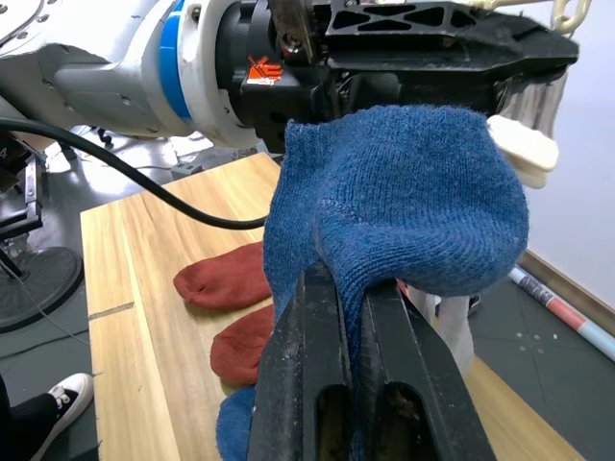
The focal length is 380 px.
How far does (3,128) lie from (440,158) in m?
0.168

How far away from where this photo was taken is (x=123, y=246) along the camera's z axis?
18.40 inches

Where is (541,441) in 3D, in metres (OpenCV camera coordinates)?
(0.169, 0.157, 0.268)

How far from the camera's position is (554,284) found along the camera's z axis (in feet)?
3.634

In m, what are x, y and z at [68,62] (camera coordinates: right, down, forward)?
(-0.094, -0.064, 0.145)

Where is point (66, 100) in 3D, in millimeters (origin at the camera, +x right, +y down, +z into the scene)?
(-104, -54, 160)

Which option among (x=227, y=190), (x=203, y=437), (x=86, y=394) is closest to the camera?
(x=203, y=437)

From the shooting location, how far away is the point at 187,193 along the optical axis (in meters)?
0.564

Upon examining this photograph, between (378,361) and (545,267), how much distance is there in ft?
4.180

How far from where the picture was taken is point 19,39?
0.145 metres

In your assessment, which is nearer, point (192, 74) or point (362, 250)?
point (362, 250)

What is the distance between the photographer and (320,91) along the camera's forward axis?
0.389ft

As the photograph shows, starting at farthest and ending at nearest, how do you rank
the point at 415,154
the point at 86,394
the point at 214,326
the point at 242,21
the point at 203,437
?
the point at 86,394
the point at 214,326
the point at 203,437
the point at 242,21
the point at 415,154

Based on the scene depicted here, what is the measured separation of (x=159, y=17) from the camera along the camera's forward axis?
13.4cm

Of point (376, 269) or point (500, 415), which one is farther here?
point (500, 415)

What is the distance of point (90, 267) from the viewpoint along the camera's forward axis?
0.439 m

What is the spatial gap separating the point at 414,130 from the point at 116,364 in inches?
13.81

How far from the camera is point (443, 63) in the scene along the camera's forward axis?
0.340 ft

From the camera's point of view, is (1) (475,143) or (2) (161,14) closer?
(1) (475,143)

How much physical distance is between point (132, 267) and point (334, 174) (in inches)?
15.99

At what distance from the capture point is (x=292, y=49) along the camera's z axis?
119 millimetres

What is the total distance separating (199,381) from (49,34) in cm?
27.3

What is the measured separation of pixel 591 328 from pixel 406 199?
121.4 cm
